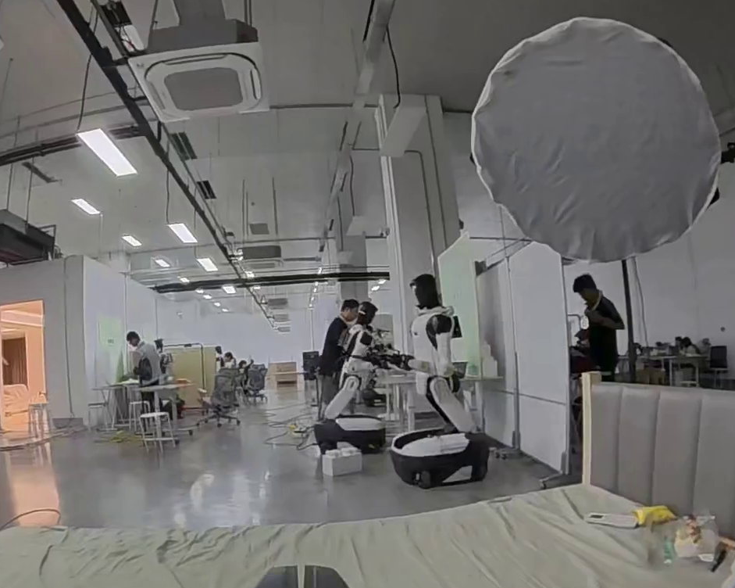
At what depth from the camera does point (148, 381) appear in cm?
582.1

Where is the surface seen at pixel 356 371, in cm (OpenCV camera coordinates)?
(-10.0, 74.4, 423.7)

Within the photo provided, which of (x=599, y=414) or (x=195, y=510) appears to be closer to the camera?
(x=599, y=414)

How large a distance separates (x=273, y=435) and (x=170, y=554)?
464.5 cm

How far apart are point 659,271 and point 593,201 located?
6017 mm

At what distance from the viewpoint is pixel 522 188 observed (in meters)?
1.485

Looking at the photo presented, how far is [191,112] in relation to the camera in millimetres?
3651

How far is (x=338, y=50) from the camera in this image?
5681 mm

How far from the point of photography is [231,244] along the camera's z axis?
8.096m

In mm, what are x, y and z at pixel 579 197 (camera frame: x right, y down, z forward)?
(720, -346, 1415)

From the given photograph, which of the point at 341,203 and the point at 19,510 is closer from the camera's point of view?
the point at 19,510

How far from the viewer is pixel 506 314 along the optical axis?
404.4cm

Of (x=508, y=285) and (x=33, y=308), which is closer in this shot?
(x=508, y=285)

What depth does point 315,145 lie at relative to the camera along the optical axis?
784.9 cm

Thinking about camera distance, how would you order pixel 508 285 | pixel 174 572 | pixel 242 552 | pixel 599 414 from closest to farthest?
1. pixel 174 572
2. pixel 242 552
3. pixel 599 414
4. pixel 508 285

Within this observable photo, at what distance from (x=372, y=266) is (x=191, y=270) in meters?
3.300

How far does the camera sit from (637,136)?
1209 mm

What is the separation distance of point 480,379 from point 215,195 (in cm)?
645.1

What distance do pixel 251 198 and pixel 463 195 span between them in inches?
158.05

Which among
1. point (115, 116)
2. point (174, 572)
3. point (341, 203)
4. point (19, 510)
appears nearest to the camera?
point (174, 572)

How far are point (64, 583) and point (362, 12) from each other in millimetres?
6063

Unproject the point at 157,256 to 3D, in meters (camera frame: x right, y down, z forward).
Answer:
(-3.798, -0.788, 7.565)

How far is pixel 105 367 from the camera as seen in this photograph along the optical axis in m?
6.384
